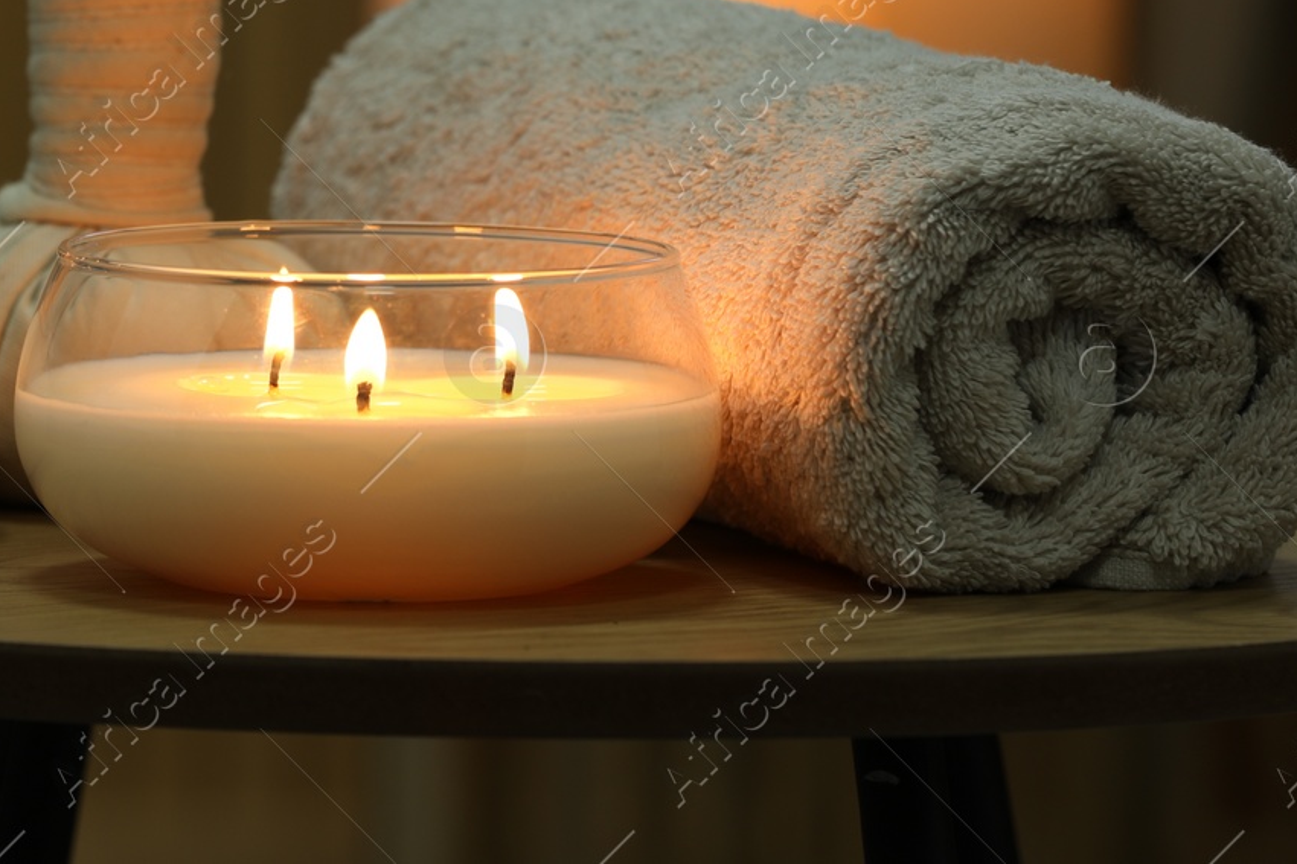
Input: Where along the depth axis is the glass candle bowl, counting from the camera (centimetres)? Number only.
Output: 82.9
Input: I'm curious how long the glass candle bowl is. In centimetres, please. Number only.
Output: 15.9
